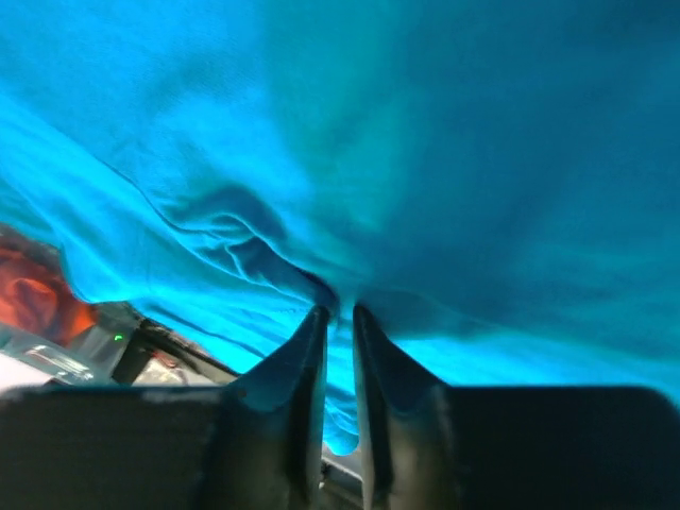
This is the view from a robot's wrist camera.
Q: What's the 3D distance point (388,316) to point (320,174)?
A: It's about 57 millimetres.
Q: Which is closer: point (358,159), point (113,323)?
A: The closer one is point (358,159).
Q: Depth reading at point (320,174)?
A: That's 88 millimetres.
